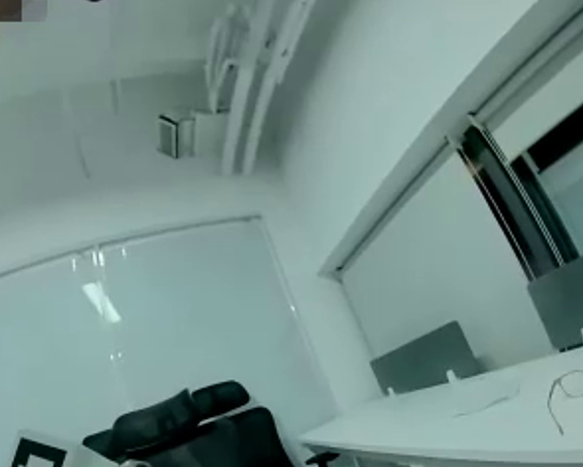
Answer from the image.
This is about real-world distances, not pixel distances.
Prompt: Determine the distance from the point at (325, 456) to the point at (514, 218).
Response: 148 cm

Prompt: I want to know how far the point at (315, 321) is from the camera.
Response: 212 cm

Prompt: Distance of the point at (489, 390) from the lens?
Response: 67 cm

